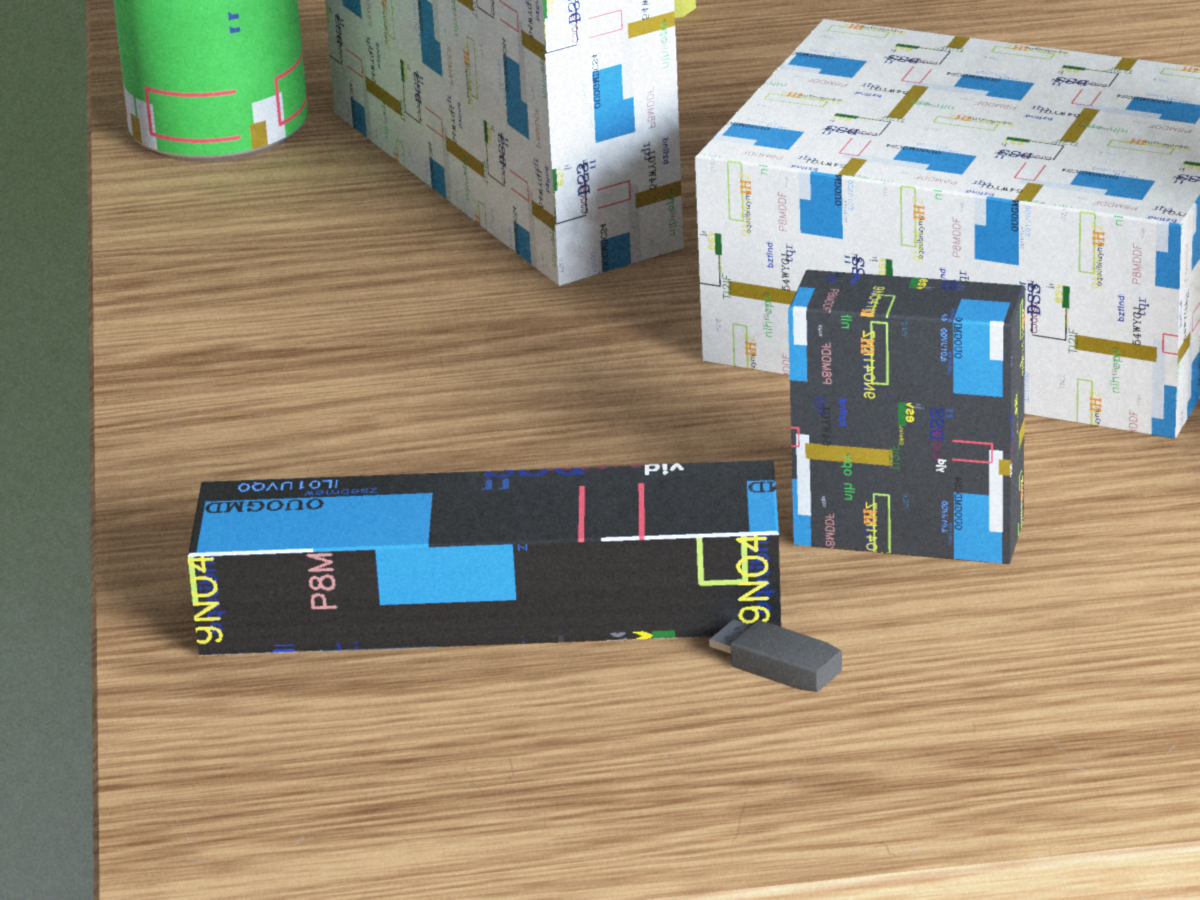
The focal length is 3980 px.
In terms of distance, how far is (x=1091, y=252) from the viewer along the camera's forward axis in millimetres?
1359

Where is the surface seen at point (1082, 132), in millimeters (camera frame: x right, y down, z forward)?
(171, -112, 1407)

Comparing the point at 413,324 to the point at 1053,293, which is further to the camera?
the point at 413,324

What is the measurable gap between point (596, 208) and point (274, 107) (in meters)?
0.18

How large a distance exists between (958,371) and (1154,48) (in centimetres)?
42.9

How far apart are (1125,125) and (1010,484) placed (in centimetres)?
17.7

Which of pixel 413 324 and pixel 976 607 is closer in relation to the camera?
pixel 976 607

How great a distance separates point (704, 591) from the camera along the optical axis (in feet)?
4.18

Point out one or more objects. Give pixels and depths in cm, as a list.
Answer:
- box (484, 557): 126.9 cm

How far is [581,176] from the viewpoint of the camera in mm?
1488

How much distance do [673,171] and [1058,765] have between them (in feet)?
1.23

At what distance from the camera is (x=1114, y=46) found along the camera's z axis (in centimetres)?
167.4

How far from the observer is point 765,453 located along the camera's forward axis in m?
1.39

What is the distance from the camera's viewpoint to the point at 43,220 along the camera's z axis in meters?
3.12

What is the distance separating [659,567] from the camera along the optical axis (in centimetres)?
127.0

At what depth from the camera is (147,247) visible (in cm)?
155.0

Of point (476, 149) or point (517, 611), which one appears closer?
point (517, 611)

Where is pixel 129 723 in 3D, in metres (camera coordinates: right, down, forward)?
(-0.148, 0.086, 1.256)
